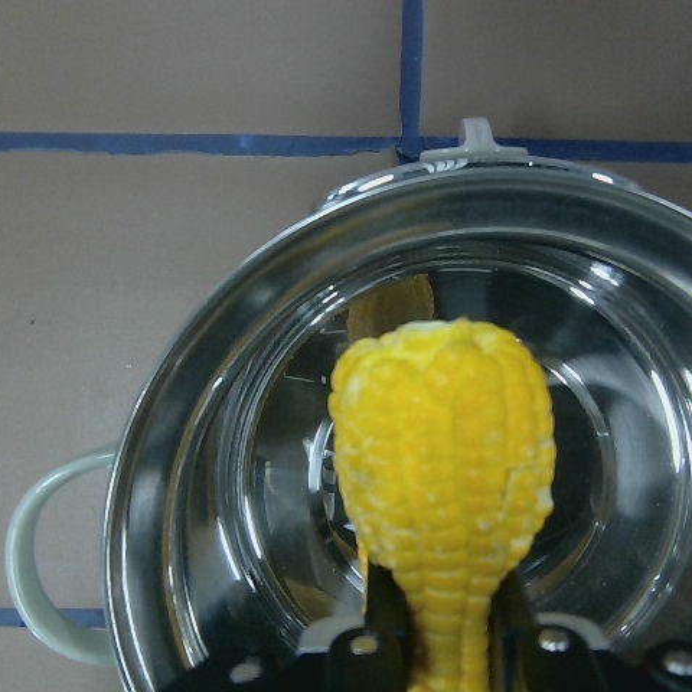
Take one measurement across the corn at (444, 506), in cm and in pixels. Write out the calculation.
Real span ≈ 4.7 cm
Edge pixels: (349, 517), (550, 496)
Span in pixels = √((550 − 349)² + (517 − 496)²) = 202 px
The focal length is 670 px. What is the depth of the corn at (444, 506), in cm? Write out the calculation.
Depth = focal length × real span ÷ span in pixels = 670 × 4.7 ÷ 202 = 15.6 cm
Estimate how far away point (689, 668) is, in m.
0.114
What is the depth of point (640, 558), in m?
0.269
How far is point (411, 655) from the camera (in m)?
0.147
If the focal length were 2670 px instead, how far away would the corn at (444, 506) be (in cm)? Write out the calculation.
Depth = focal length × real span ÷ span in pixels = 2670 × 4.7 ÷ 202 = 62.1 cm
